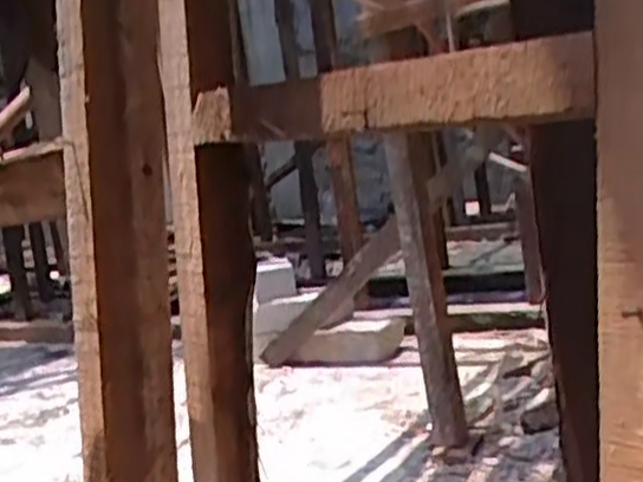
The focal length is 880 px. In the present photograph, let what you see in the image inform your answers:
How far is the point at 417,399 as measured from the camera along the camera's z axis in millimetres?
2137

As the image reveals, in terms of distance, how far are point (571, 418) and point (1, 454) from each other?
1772 mm

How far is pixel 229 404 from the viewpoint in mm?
669

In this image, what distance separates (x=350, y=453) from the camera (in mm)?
1828

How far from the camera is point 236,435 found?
0.672 m

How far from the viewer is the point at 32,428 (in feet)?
7.381

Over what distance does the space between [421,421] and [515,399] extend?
0.716 ft

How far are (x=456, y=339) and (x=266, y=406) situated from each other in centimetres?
58.4

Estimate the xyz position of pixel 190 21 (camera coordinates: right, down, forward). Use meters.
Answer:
(-0.096, -0.161, 0.643)

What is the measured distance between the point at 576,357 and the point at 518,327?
1968 mm

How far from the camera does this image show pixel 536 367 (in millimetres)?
2153

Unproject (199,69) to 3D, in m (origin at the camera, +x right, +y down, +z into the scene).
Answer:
(-0.090, -0.126, 0.644)

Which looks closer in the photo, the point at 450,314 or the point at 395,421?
the point at 395,421

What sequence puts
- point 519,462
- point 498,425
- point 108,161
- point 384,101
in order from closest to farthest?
point 384,101
point 108,161
point 519,462
point 498,425

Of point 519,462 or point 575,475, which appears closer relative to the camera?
point 575,475

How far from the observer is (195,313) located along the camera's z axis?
2.186 feet

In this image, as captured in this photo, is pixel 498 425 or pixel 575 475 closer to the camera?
pixel 575 475

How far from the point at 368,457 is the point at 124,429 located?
4.275ft

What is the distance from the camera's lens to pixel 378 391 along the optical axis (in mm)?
2248

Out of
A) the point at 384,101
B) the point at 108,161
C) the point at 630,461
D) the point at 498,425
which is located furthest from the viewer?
the point at 498,425

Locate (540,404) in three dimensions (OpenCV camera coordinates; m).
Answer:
(0.464, 0.346, 1.880)

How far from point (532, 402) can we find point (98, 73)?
60.20 inches

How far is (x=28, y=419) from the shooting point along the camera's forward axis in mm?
2328
